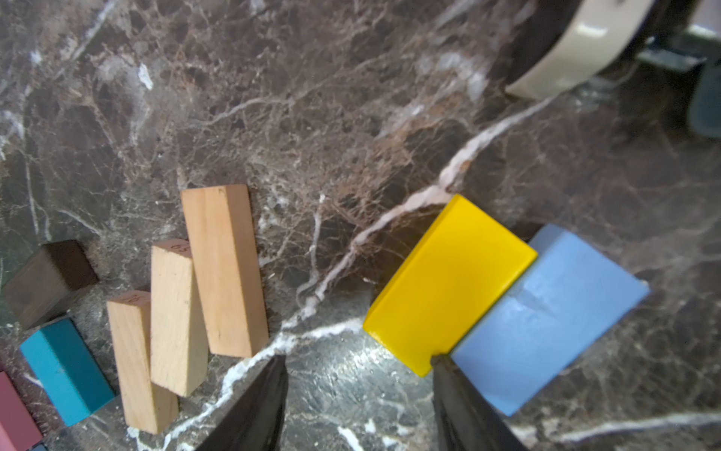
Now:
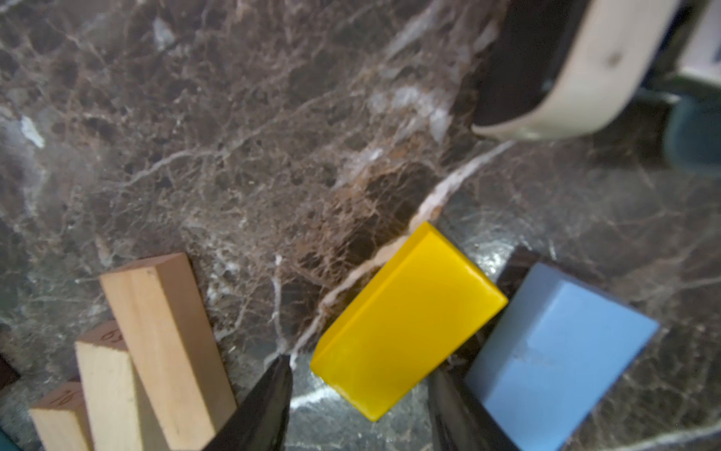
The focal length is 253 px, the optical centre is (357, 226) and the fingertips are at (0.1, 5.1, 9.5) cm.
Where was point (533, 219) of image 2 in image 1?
[555, 179]
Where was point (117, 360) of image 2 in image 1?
[181, 266]
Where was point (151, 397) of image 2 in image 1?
[203, 302]
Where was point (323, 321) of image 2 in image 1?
[353, 258]
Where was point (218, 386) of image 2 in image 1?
[256, 307]
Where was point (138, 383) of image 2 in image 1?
[194, 288]
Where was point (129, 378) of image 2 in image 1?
[189, 282]
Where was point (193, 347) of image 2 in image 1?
[243, 263]
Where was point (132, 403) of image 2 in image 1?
[187, 305]
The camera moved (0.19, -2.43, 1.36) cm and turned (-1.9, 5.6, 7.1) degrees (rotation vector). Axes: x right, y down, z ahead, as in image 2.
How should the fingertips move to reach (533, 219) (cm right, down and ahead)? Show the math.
Same point in image 1: (555, 179)
Lens distortion: small
Without the rotation = (555, 179) rotated by (1.9, -5.6, -7.1) degrees = (512, 152)
Parallax in y = 152 - 219 = -67 px
Pixels from centre = 152 - 226 = -74 px
Depth = (focal length × move down - pixels from centre × move ahead) / parallax = (253 × (-2.43) - (-74) × 1.36) / (-67) = (-614.79 - (-100.64)) / (-67) = -514.15 / (-67) = 7.7 cm
Right of the camera = (x - centre x) × depth / focal length = (533 - 357) × 7.7 / 253 = 5.4 cm
Down from the camera = (y - centre y) × depth / focal length = (219 - 226) × 7.7 / 253 = -0.2 cm
Offset = (right, down, depth) - fingertips = (5.4, -0.2, 7.7) - (0.1, 5.1, 9.5) = (5.3, -5.3, -1.8) cm
Between the fingers? no
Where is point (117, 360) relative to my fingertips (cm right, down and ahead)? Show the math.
Same point in image 1: (181, 266)
Lens distortion: small
Without the rotation = (181, 266) rotated by (1.9, -5.6, -7.1) degrees = (149, 285)
Parallax in y = 285 - 360 = -75 px
Pixels from centre = 285 - 226 = 59 px
Depth = (focal length × move down - pixels from centre × move ahead) / parallax = (253 × (-2.43) - 59 × 1.36) / (-75) = (-614.79 - 80.24) / (-75) = -695.03 / (-75) = 9.3 cm
Right of the camera ≈ -8.8 cm
Down from the camera ≈ 4.6 cm
Offset = (right, down, depth) - fingertips = (-8.8, 4.6, 9.3) - (0.1, 5.1, 9.5) = (-8.9, -0.5, -0.2) cm
Between the fingers? no
